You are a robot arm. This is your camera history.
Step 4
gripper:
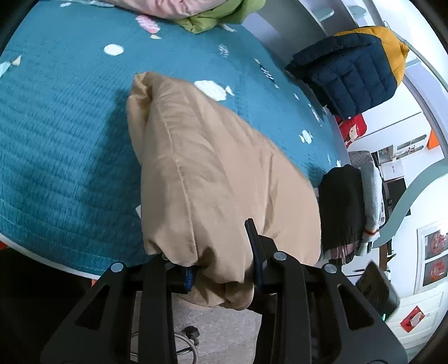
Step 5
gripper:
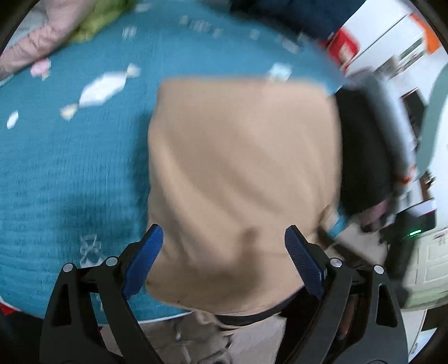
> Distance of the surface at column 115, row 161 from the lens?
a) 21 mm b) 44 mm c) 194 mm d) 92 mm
c)
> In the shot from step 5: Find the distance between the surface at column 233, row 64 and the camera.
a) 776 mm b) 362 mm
b)
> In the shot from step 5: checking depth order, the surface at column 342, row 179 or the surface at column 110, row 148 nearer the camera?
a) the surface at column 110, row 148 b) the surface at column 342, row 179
a)
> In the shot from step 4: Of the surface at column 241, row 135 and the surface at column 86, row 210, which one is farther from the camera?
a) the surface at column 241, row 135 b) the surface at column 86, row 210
a)
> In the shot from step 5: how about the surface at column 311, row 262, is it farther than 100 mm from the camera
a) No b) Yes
a)
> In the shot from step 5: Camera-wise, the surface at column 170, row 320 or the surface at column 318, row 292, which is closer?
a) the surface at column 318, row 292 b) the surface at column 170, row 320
a)
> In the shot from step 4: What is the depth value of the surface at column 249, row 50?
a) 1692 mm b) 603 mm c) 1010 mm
b)
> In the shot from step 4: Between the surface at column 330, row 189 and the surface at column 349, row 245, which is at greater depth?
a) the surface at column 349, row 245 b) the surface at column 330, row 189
b)
